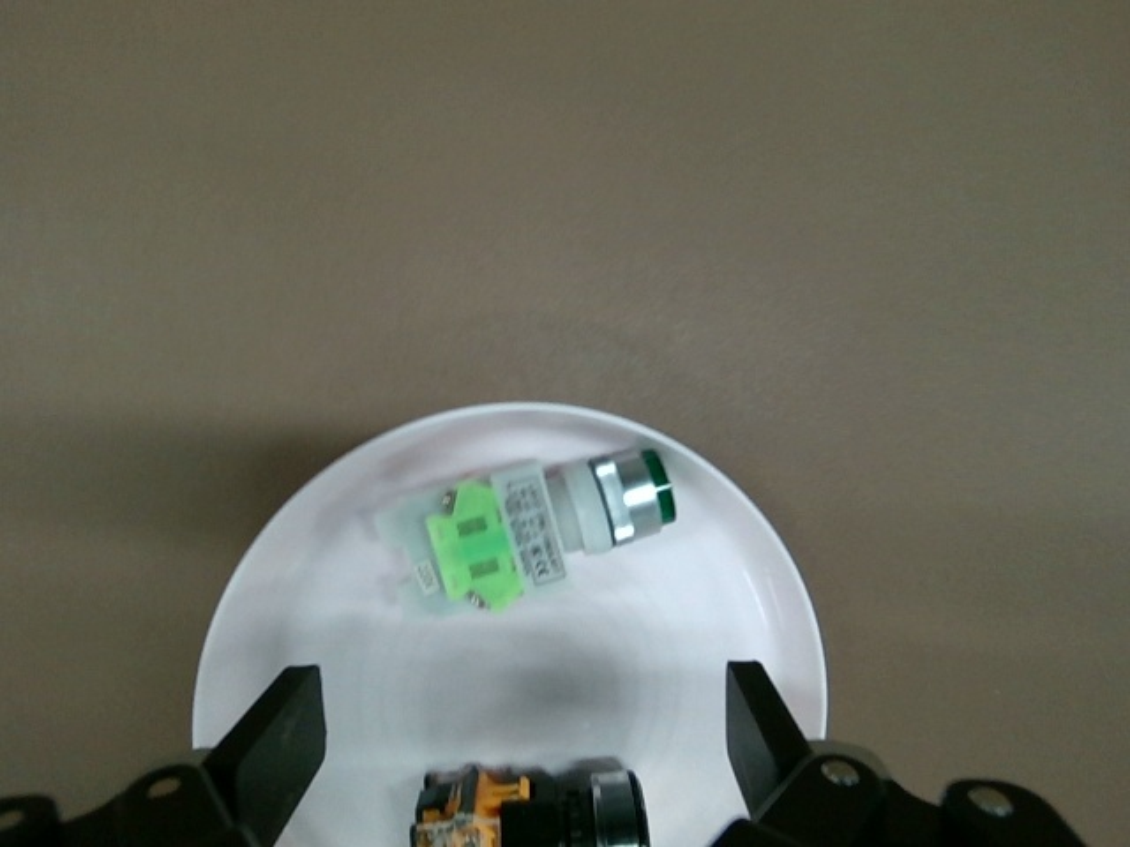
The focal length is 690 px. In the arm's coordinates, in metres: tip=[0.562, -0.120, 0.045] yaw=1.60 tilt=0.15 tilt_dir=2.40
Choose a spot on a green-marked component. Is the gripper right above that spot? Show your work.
Green-marked component: pixel (472, 551)
Spot straight below the gripper: (516, 614)
Offset right in the image ≈ -0.012 m
Offset up in the image ≈ 0.026 m
Image right, in the arm's axes = (cos(yaw), sin(yaw)) = (cos(1.60), sin(1.60)) = (-0.029, 1.000)
Image up, in the arm's axes = (-sin(yaw), cos(yaw)) = (-1.000, -0.029)
Move = offset right · image right + offset up · image up = -0.012 · (-0.029, 1.000) + 0.026 · (-1.000, -0.029) = (-0.026, -0.013) m
Target = tip + move = (0.562, -0.120) + (-0.026, -0.013) = (0.536, -0.133) m
Distance to move = √((-0.026)² + (-0.013)²) = 0.029 m
Lined up (within 0.02 m)? 0.029 ≥ 0.02, so no
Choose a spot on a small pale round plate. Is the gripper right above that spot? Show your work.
Small pale round plate: pixel (597, 669)
Spot straight below the gripper: (516, 614)
Offset right in the image ≈ 0.025 m
Offset up in the image ≈ -0.019 m
Image right, in the arm's axes = (cos(yaw), sin(yaw)) = (cos(1.60), sin(1.60)) = (-0.029, 1.000)
Image up, in the arm's axes = (-sin(yaw), cos(yaw)) = (-1.000, -0.029)
Move = offset right · image right + offset up · image up = 0.025 · (-0.029, 1.000) + (-0.019) · (-1.000, -0.029) = (0.018, 0.026) m
Target = tip + move = (0.562, -0.120) + (0.018, 0.026) = (0.580, -0.094) m
Distance to move = √(0.018² + 0.026²) = 0.032 m
Lined up (within 0.02 m)? 0.032 ≥ 0.02, so no
